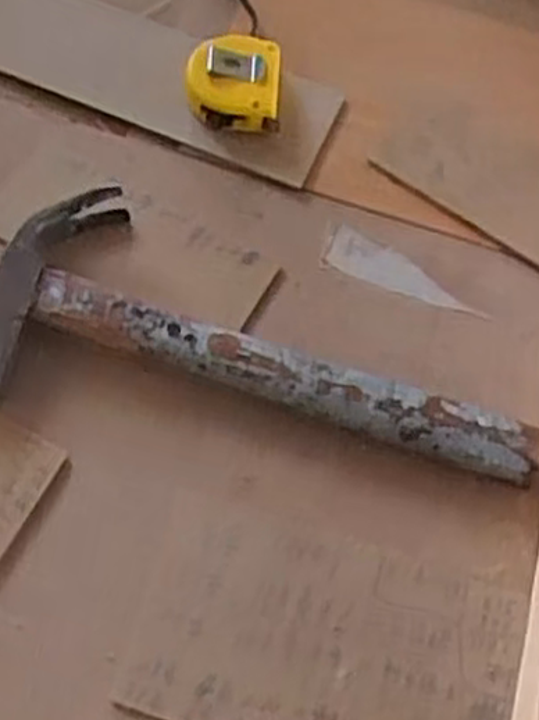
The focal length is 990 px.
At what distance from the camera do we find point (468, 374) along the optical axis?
530 millimetres

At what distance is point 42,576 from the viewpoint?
0.459 m

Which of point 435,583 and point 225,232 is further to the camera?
point 225,232

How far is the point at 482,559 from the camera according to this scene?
485mm

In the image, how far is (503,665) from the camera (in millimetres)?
467

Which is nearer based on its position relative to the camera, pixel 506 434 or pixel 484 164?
pixel 506 434

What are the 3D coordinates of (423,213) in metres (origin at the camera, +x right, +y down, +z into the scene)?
(0.086, -0.083, 0.564)

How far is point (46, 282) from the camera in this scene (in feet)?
1.613

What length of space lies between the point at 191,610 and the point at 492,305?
0.747ft

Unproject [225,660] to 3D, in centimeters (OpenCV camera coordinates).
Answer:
(-2.0, 13.7, 45.3)

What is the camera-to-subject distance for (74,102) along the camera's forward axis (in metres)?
0.556

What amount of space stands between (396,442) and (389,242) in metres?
0.121

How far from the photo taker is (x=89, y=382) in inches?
19.28

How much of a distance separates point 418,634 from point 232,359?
15.6cm

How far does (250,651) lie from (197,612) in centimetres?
3.0

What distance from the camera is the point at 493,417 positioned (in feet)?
1.615

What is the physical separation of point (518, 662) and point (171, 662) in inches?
6.23

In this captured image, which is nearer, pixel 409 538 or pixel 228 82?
pixel 409 538

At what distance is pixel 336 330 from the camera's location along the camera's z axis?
0.526m

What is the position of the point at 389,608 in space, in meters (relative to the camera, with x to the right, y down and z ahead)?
(0.056, 0.116, 0.473)

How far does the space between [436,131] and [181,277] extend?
17.7 cm
